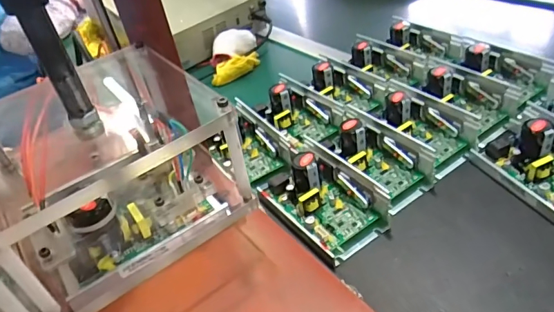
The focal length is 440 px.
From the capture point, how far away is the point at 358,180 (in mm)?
439

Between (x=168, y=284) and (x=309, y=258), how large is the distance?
10.3 cm

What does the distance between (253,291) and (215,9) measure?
721 mm

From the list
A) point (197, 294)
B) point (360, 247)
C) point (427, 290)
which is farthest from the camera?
point (360, 247)

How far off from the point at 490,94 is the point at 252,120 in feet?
0.944

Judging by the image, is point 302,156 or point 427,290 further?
point 302,156

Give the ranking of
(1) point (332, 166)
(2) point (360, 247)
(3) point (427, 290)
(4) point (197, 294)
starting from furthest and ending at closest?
(1) point (332, 166) > (2) point (360, 247) > (3) point (427, 290) > (4) point (197, 294)

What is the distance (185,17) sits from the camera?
885 millimetres

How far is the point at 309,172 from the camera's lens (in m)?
0.448

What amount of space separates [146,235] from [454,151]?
13.41 inches

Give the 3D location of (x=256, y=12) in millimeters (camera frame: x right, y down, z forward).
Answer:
(-44, -312, 961)

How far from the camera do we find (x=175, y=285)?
31.5 cm

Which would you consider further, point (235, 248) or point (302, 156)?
point (302, 156)

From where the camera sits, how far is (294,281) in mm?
313

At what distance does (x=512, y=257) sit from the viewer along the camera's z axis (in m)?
0.398

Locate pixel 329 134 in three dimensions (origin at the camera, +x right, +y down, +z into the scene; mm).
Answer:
(65, -27, 548)

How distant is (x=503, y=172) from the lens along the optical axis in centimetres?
45.6

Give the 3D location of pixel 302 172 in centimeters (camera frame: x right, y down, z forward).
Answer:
(2.6, 1.7, 45.6)

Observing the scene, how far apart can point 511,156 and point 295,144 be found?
0.234m

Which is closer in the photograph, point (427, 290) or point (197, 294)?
point (197, 294)

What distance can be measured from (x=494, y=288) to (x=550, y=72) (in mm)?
298

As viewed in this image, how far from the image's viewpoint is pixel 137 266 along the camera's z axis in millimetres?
319

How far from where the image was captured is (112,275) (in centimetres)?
31.5
